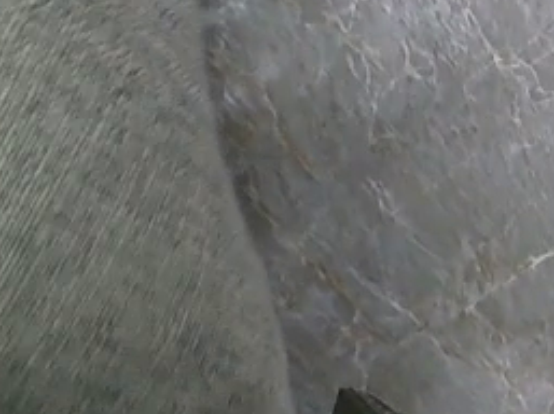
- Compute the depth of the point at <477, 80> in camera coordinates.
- About 19.0 centimetres from the camera.
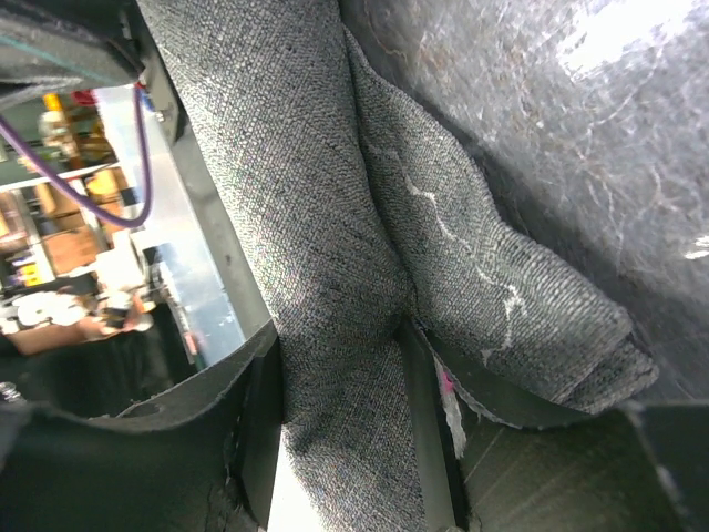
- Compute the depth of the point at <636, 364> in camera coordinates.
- About 8.6 centimetres from the camera.
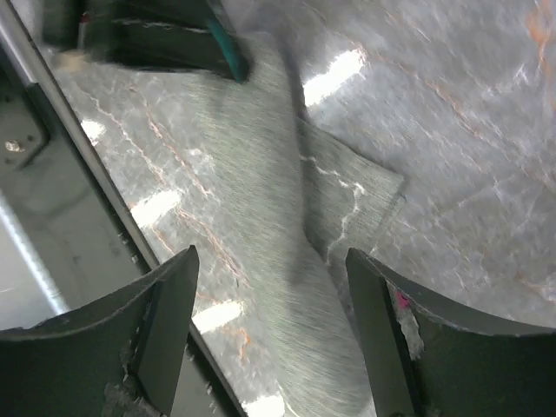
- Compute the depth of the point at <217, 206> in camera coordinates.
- About 26.0 centimetres from the camera.
